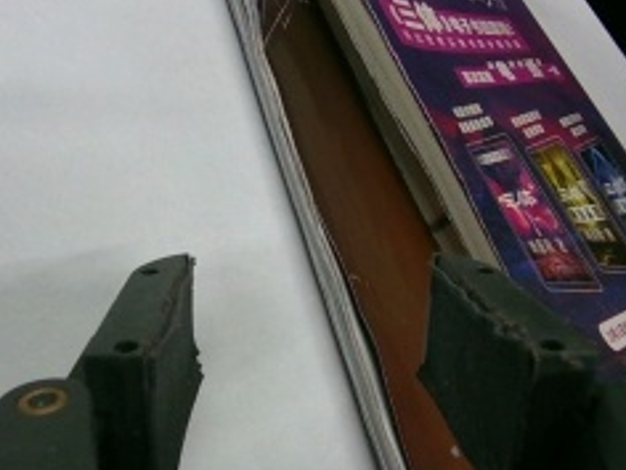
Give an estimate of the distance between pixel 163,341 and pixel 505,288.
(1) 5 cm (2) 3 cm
1
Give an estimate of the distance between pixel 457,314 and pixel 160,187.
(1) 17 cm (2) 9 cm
2
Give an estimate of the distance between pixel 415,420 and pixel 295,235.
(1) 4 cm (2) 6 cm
2
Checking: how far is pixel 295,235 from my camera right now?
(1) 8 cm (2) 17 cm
2
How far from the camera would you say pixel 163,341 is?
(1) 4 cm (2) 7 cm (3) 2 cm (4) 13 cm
2
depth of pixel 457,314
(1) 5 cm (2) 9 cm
2
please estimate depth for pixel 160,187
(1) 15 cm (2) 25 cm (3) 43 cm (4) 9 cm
1
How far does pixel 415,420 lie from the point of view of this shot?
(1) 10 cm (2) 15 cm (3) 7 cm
2
